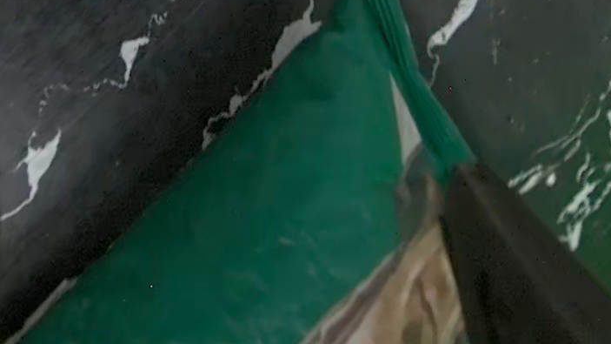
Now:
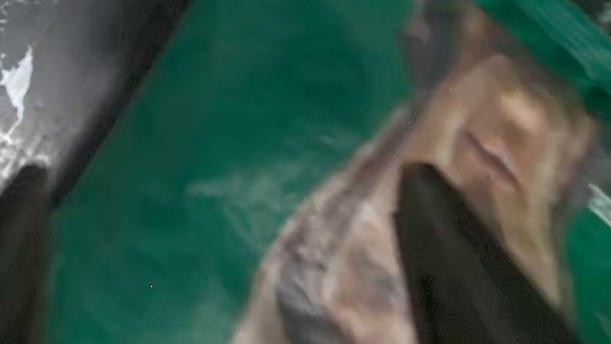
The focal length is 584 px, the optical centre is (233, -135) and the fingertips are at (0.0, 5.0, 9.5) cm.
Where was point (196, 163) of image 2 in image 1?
[231, 276]
